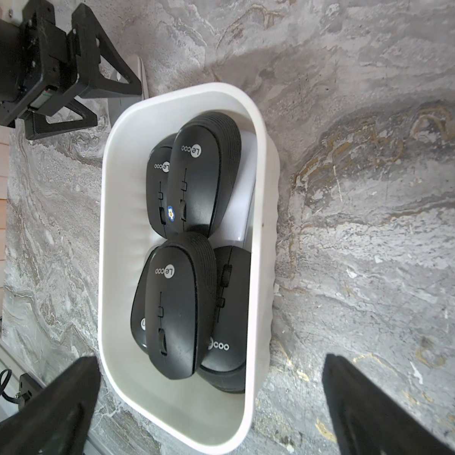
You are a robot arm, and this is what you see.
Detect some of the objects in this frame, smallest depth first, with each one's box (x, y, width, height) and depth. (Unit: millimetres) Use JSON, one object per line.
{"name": "black computer mouse", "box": [145, 232, 72, 147], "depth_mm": 173}
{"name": "black computer mouse", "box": [198, 246, 53, 147], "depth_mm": 178}
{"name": "black computer mouse", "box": [166, 111, 76, 126], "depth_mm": 187}
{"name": "white plastic bin", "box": [98, 83, 181, 370], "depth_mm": 199}
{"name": "black computer mouse", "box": [130, 248, 27, 105], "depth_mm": 224}
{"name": "black computer mouse", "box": [146, 134, 30, 104], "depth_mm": 245}

